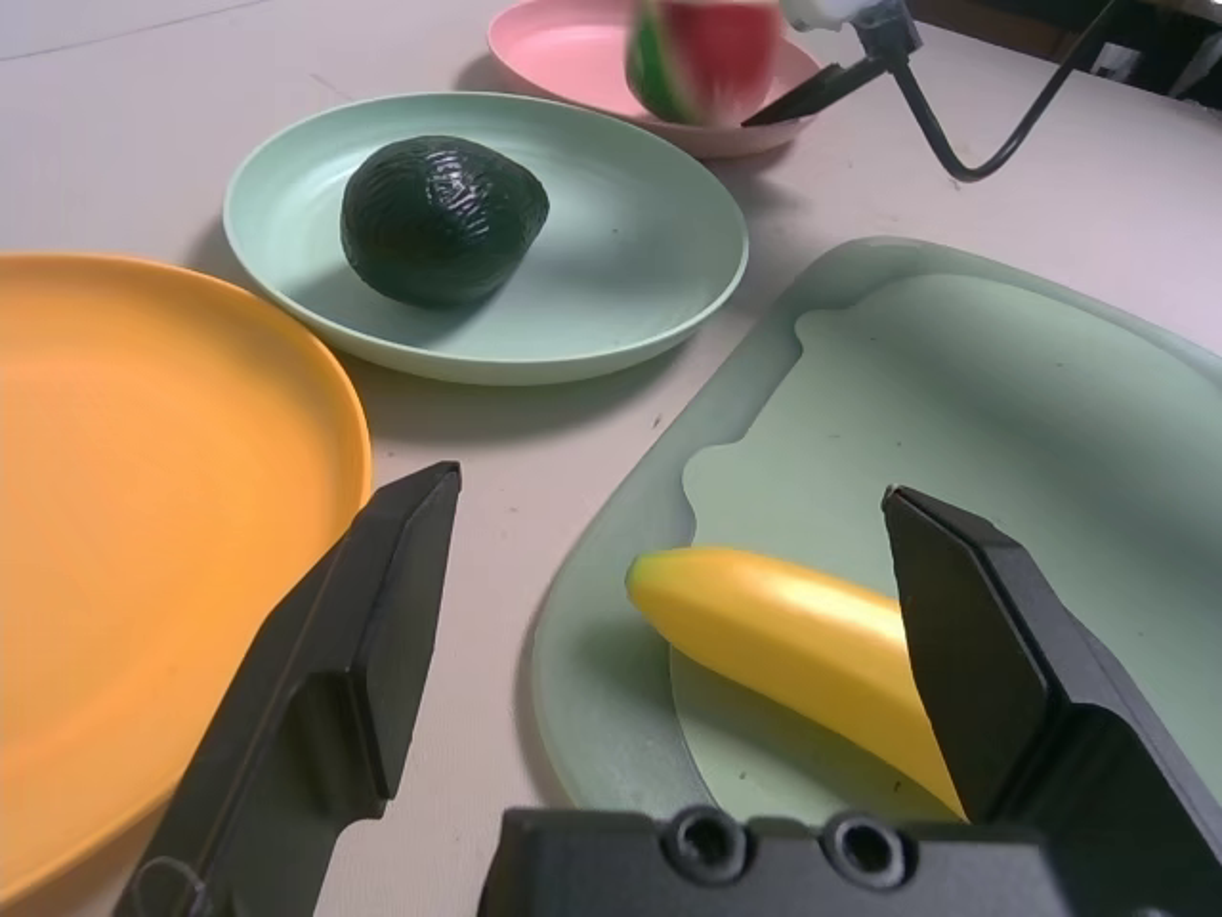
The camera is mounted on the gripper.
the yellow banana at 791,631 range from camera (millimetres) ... 166
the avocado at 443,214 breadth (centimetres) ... 6.2
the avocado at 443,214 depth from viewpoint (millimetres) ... 245
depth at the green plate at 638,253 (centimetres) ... 32.0
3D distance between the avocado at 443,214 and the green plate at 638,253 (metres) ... 0.100
